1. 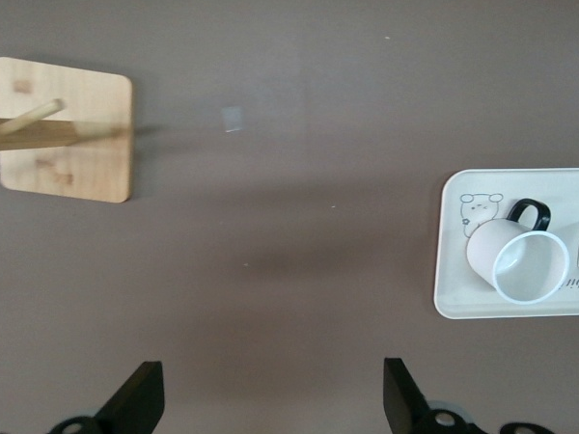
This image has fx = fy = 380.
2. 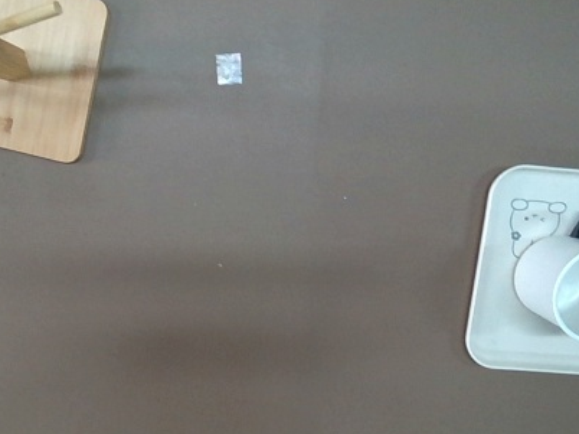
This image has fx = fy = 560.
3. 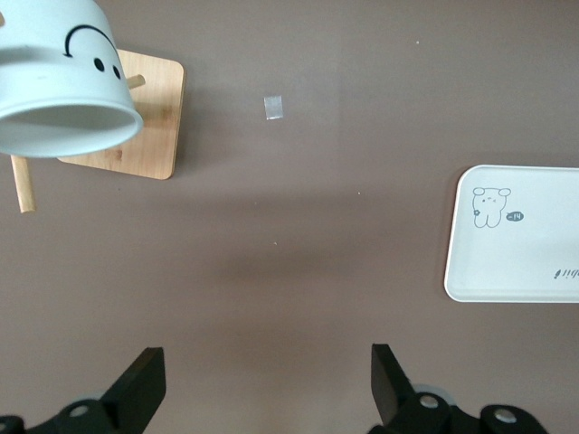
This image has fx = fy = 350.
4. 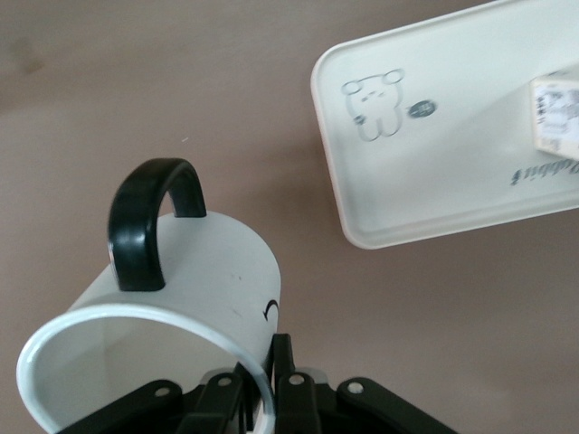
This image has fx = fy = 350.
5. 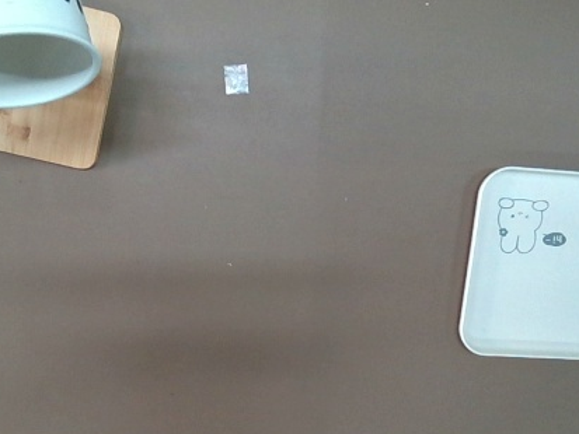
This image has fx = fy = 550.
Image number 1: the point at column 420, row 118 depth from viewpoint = 48.5 cm.
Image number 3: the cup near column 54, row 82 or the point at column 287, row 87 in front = The cup near column 54, row 82.
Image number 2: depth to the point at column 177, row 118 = 56.1 cm.
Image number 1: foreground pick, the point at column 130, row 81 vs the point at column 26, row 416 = The point at column 130, row 81.
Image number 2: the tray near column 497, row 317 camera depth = 62.4 cm.
